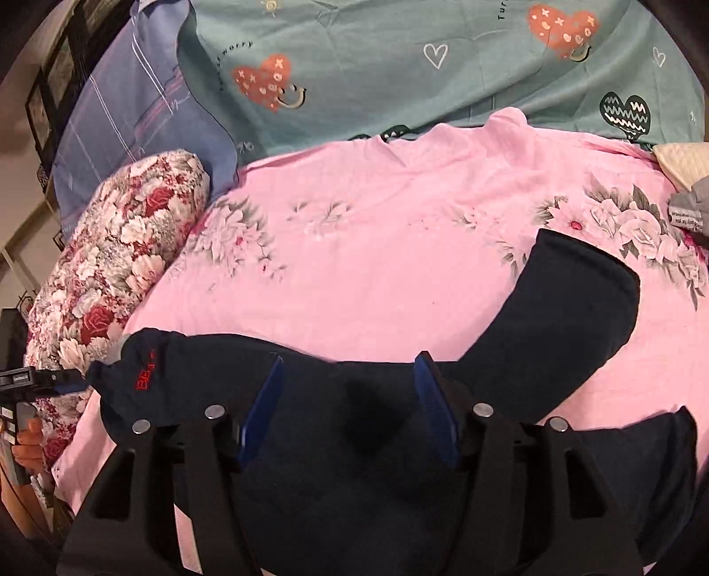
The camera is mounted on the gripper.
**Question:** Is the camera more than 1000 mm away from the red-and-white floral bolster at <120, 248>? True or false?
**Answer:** False.

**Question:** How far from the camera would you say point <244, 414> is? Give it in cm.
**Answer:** Its depth is about 7.3 cm.

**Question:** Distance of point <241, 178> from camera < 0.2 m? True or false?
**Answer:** False.

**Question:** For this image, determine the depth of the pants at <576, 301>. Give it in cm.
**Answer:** 15.2 cm or so.

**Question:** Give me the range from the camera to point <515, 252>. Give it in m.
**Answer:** Roughly 0.233 m from the viewpoint.

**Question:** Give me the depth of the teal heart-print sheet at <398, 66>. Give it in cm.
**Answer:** About 34.9 cm from the camera.

